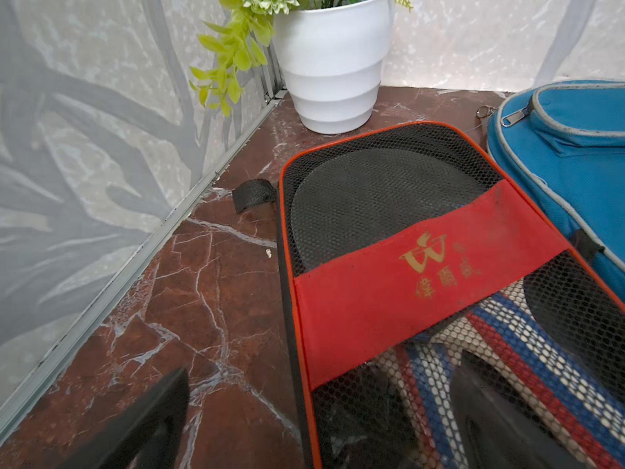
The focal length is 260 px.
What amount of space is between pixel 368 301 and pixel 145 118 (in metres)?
0.294

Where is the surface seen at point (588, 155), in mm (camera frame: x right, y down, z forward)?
(209, -56, 192)

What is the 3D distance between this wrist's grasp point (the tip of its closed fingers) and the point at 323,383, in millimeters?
37

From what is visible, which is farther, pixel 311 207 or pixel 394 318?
pixel 311 207

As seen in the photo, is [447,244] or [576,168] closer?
[447,244]

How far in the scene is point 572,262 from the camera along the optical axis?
0.474ft

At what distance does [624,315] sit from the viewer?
0.406 ft

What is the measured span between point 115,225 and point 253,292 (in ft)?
0.609

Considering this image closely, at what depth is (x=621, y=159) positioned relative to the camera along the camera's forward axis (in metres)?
0.184

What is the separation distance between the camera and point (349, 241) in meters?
0.176

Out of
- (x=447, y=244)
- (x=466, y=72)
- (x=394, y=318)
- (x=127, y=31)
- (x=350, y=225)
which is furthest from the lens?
(x=466, y=72)

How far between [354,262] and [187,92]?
11.91 inches

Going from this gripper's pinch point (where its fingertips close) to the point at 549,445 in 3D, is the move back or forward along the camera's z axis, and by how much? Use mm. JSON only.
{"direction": "back", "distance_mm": 35}

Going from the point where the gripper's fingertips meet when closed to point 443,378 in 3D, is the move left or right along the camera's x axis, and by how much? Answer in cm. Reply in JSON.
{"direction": "right", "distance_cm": 6.1}

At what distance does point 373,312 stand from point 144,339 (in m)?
0.160

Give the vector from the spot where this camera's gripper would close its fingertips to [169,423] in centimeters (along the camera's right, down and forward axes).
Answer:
(-4.9, 0.7, -1.0)

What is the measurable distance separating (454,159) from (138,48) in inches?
12.50

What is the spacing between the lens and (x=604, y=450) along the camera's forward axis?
0.315ft

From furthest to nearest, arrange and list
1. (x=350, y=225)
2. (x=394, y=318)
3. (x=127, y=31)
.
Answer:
(x=127, y=31) → (x=350, y=225) → (x=394, y=318)

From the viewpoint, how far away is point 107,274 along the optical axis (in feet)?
0.917

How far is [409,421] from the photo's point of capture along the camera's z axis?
0.120m

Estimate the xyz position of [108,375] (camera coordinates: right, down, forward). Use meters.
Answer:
(-0.133, 0.087, 0.175)

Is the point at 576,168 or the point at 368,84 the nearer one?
the point at 576,168

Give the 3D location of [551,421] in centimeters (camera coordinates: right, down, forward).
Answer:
(10.1, 7.4, 10.8)

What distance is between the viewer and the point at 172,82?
12.00 inches

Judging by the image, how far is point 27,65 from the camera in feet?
0.653

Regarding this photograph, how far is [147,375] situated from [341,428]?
0.130 m
